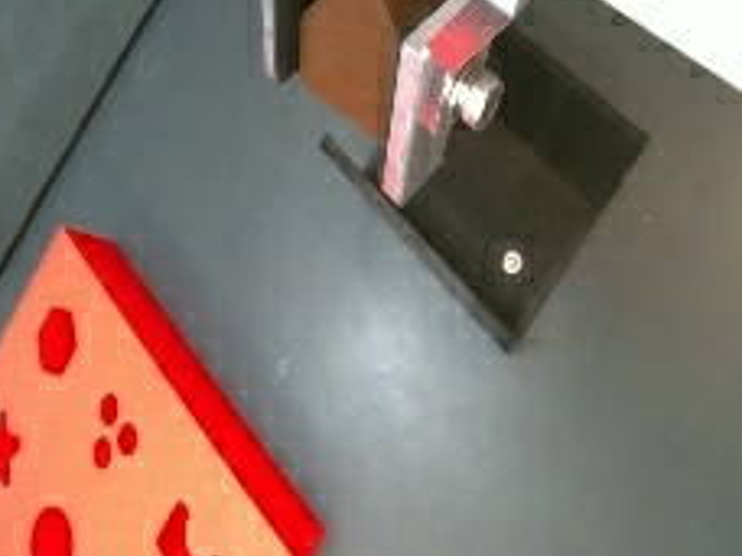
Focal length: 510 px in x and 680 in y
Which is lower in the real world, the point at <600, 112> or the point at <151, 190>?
It's the point at <151, 190>.
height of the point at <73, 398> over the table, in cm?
Its height is 5.0 cm.
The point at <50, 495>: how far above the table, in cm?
It's 5.0 cm up.
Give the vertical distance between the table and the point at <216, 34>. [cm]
Its height is 0.0 cm.
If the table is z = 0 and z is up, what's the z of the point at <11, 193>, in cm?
Its height is 2.0 cm.
